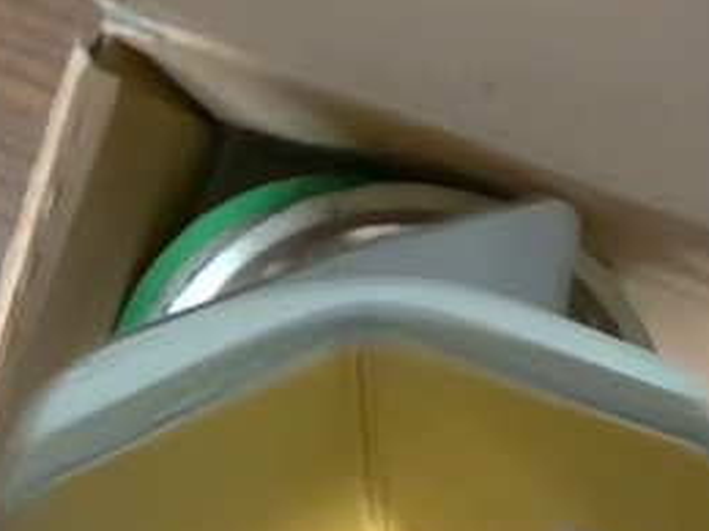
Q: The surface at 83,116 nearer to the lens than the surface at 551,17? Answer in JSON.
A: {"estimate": true}
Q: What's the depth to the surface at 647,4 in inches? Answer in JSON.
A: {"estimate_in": 6.0}
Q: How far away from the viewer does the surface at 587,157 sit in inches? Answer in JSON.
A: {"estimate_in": 5.0}
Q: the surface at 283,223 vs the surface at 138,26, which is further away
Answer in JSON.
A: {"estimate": "surface at 283,223"}
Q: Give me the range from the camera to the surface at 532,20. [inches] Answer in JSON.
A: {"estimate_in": 5.6}
